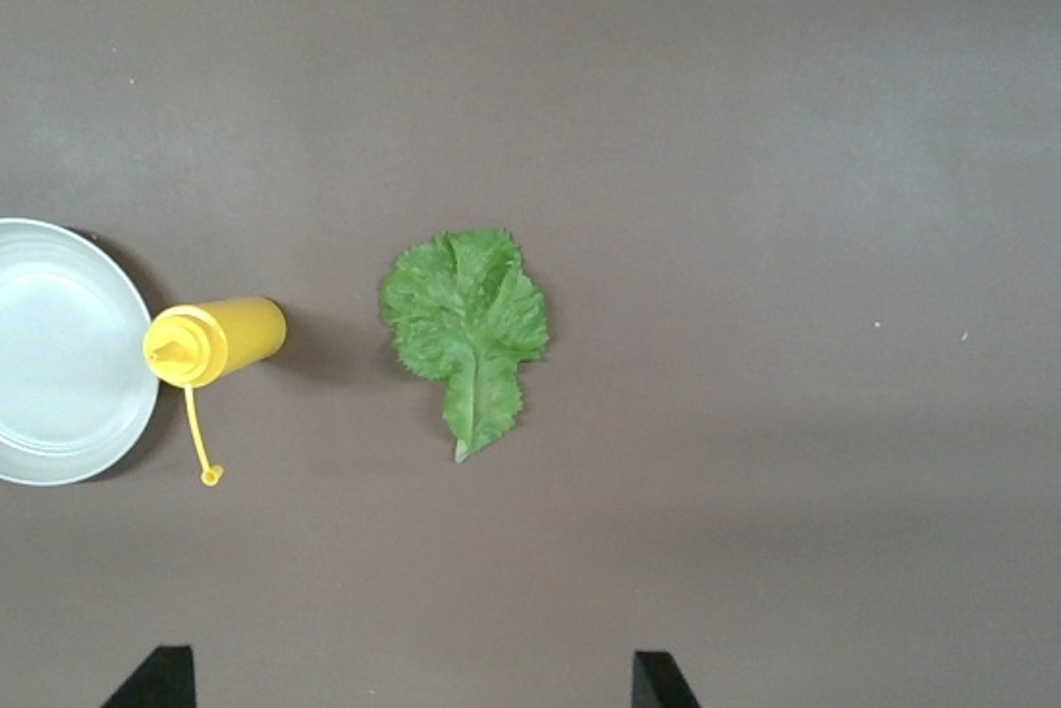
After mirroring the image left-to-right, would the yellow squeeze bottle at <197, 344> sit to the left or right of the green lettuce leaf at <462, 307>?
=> Right.
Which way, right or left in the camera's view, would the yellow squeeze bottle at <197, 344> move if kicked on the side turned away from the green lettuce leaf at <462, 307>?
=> Right.
